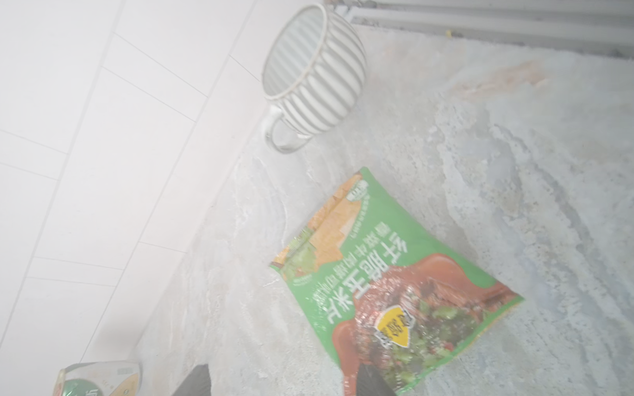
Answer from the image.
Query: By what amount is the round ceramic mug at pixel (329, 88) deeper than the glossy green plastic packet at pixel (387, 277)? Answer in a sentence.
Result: Depth-wise, the round ceramic mug at pixel (329, 88) exceeds the glossy green plastic packet at pixel (387, 277) by 6.8 cm.
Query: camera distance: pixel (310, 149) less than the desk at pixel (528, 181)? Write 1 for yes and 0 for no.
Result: 0
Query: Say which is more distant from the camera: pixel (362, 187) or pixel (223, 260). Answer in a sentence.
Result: Comparing how far pixel (362, 187) and pixel (223, 260) are from the camera, the farther is pixel (223, 260).
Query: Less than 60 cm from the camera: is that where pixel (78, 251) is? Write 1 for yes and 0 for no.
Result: 1
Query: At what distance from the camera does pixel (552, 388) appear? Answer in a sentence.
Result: From the lens, pixel (552, 388) is about 15.2 cm away.
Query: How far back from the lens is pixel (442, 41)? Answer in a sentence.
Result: The distance between the lens and pixel (442, 41) is 26.2 cm.
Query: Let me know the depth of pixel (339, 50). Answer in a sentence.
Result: The range from the camera to pixel (339, 50) is 24.7 cm.
